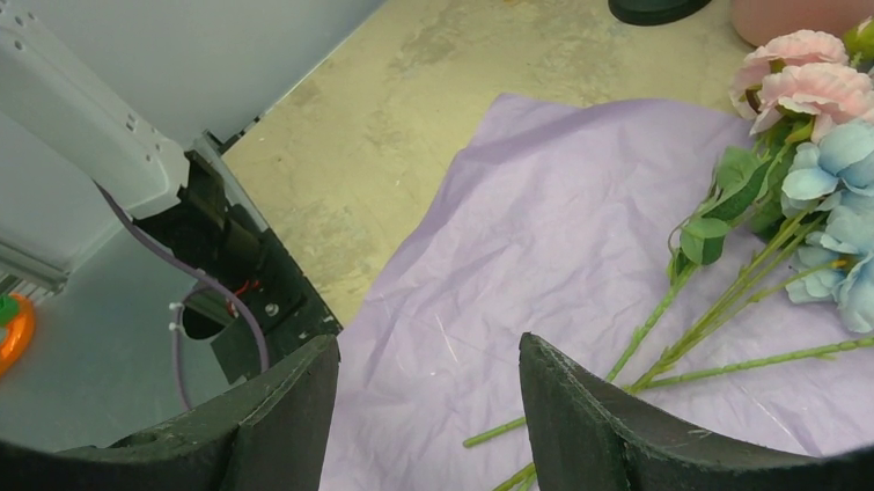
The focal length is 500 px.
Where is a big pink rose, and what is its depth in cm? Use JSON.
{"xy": [827, 92], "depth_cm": 32.1}
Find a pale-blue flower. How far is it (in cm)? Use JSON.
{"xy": [861, 249], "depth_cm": 31.1}
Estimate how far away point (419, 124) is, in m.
0.580
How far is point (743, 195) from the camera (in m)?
0.329
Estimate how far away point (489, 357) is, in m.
0.419
